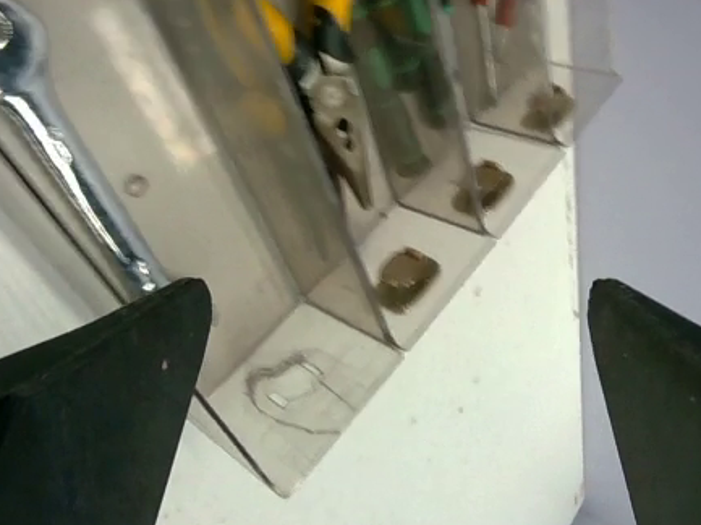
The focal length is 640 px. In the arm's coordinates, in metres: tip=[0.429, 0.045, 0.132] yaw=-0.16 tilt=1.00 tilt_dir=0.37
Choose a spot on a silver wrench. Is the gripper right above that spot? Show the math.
Silver wrench: pixel (5, 73)
Where the gripper would land: (104, 173)
Offset right in the image ≈ -0.022 m
Offset up in the image ≈ 0.039 m
Image right, in the arm's axes = (cos(yaw), sin(yaw)) = (cos(-0.16), sin(-0.16)) = (0.987, -0.159)
Image up, in the arm's axes = (-sin(yaw), cos(yaw)) = (0.159, 0.987)
Move = offset right × image right + offset up × image up = -0.022 × (0.987, -0.159) + 0.039 × (0.159, 0.987) = (-0.016, 0.042) m
Target = tip + move = (0.429, 0.045) + (-0.016, 0.042) = (0.413, 0.087) m
Distance to move = √((-0.016)² + 0.042²) = 0.045 m
Lined up (within 0.02 m)? 0.045 ≥ 0.02, so no
